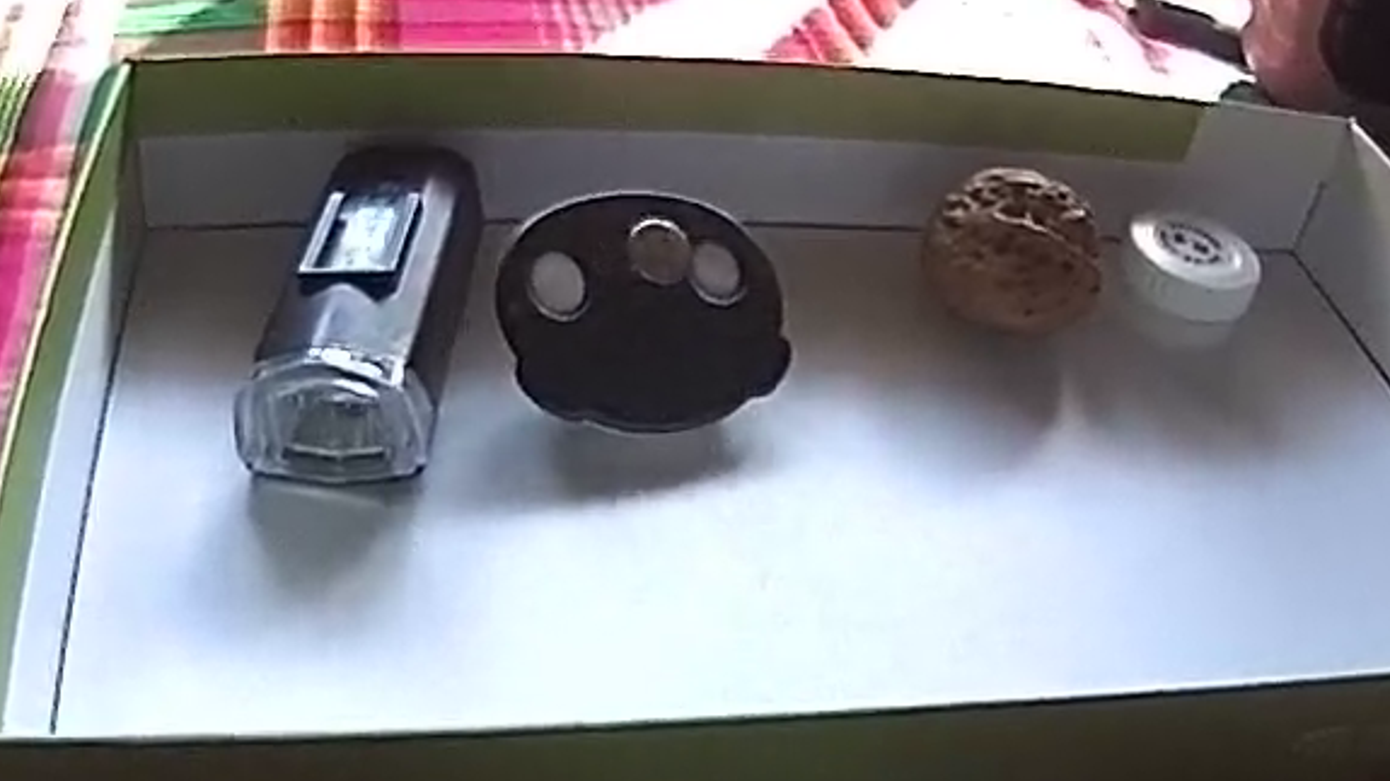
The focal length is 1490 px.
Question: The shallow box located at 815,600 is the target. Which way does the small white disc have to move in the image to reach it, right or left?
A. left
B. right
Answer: A

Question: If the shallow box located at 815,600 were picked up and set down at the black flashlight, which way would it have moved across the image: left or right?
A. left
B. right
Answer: A

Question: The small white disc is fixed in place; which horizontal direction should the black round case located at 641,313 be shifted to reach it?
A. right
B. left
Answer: A

